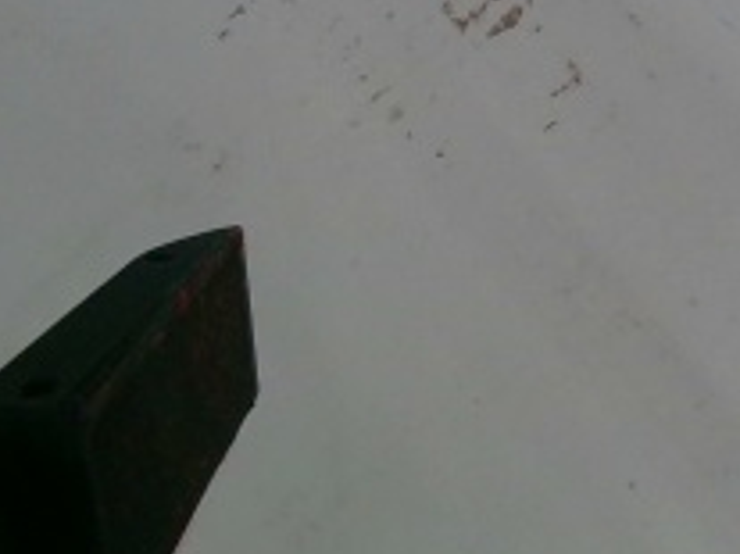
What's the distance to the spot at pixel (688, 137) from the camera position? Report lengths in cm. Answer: about 27.2 centimeters
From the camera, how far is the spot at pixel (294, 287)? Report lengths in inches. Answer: about 11.7 inches
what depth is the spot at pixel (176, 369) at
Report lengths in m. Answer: about 0.083 meters
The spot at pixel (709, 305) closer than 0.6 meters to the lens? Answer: yes
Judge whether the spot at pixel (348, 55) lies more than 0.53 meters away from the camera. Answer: no
